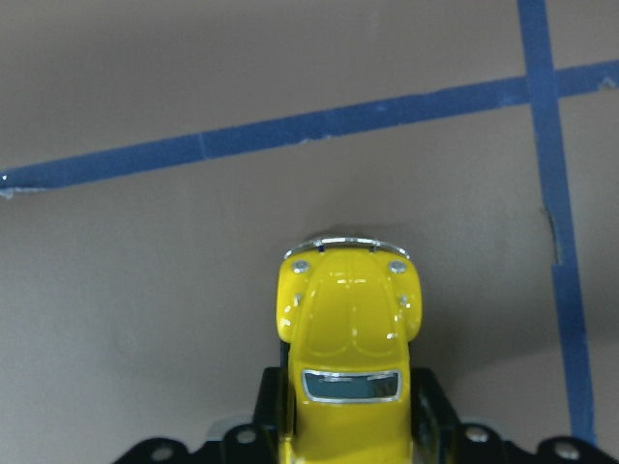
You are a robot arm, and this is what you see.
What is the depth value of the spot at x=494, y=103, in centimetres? 16.4 cm
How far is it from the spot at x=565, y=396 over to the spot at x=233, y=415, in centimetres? 13.0 cm
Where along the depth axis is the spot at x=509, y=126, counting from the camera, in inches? 6.5 in
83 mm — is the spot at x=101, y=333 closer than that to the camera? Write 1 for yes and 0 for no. 0
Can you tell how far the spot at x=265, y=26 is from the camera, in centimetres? 15.9 cm
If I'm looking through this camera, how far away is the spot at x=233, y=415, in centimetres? 17.3 cm
